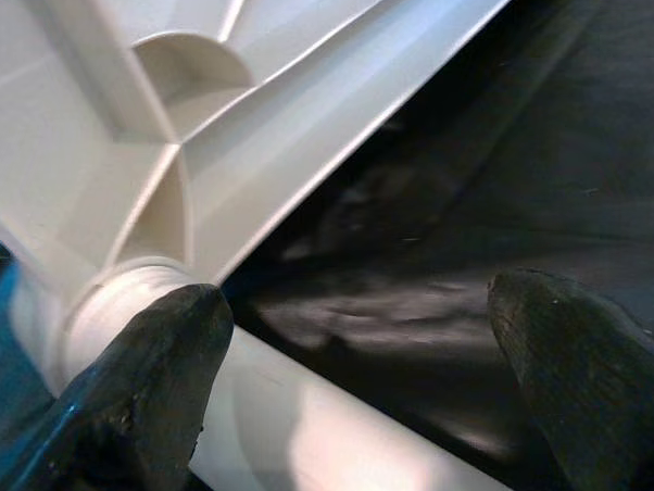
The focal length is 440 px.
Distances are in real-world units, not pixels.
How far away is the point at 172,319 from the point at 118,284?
0.150 feet

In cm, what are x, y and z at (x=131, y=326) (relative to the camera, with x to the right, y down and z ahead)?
(-3.3, 1.4, 7.4)

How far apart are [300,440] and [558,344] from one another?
0.06 metres

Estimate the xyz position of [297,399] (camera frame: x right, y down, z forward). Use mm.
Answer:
(-8, 40, 113)

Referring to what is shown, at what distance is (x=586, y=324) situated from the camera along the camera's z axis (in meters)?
0.07

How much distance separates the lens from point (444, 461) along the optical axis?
0.10m

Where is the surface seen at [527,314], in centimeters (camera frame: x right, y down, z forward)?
(3.9, 1.3, 8.5)

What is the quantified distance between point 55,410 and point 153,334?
0.055 feet

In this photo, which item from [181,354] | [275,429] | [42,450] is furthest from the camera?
[275,429]

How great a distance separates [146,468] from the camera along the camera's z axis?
6.4 cm

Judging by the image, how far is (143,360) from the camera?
6.6cm

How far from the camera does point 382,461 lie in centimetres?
10.2

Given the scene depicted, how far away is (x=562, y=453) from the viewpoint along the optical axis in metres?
0.07

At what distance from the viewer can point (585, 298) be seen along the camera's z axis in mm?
76

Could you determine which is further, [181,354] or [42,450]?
[181,354]

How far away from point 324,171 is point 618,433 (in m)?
0.16

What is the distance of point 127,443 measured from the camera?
0.197ft

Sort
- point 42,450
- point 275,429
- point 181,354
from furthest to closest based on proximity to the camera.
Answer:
1. point 275,429
2. point 181,354
3. point 42,450

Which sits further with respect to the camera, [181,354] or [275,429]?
[275,429]

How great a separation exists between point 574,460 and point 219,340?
0.07 m

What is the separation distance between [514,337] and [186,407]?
0.07m

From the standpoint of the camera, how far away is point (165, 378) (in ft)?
0.22

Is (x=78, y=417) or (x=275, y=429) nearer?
(x=78, y=417)
